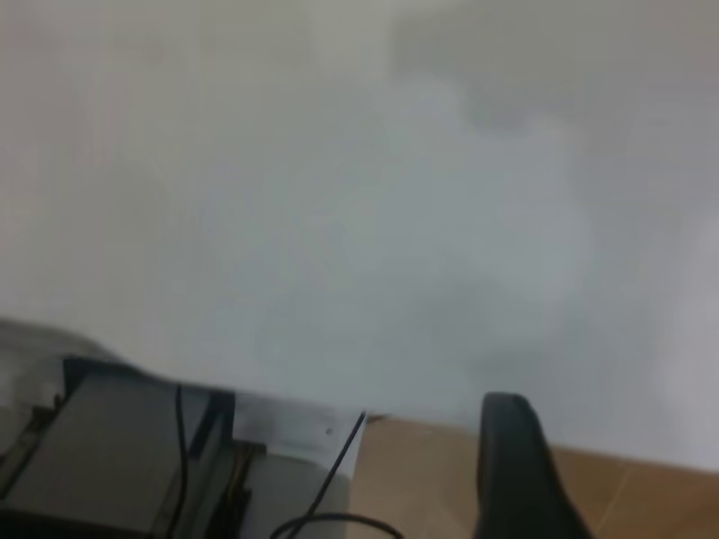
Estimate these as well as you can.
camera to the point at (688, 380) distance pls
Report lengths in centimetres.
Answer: around 34.4 cm
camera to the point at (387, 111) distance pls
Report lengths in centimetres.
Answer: around 28.5 cm
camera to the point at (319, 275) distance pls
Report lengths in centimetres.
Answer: around 33.2 cm
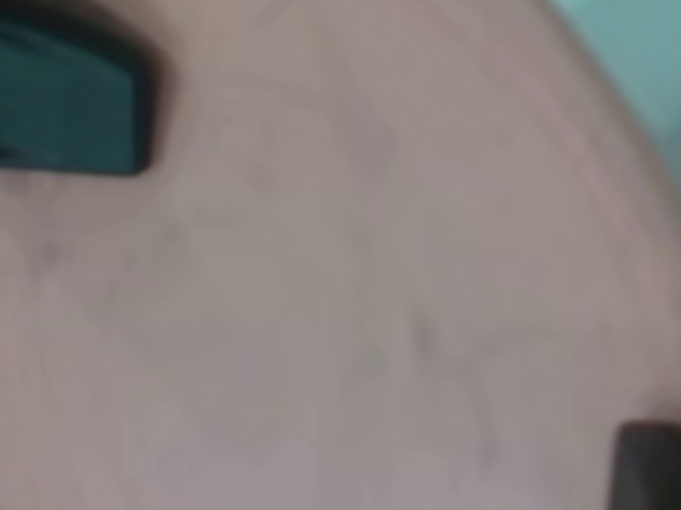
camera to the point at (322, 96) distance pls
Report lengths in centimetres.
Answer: around 14.5 cm
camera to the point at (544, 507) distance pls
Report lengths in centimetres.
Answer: around 13.3 cm
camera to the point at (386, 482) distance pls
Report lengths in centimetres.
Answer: around 15.0 cm
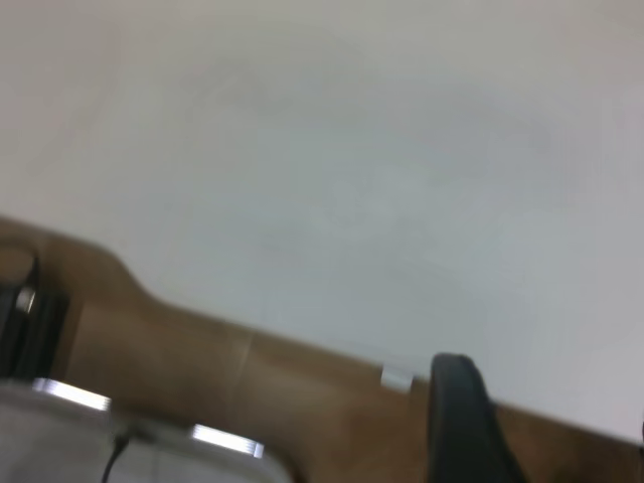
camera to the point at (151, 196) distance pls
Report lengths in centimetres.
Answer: around 43.0 cm
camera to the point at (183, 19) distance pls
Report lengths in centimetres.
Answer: around 45.4 cm
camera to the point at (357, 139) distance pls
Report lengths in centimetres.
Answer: around 43.8 cm
